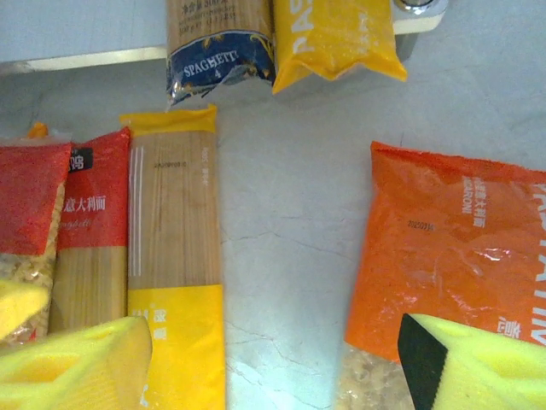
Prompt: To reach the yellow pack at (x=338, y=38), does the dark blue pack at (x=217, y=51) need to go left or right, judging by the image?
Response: right

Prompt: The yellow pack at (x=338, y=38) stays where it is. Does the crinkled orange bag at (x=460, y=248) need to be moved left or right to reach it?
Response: left

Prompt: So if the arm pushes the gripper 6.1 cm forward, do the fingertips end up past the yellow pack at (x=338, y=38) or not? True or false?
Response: false

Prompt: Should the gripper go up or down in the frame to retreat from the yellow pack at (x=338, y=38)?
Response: down

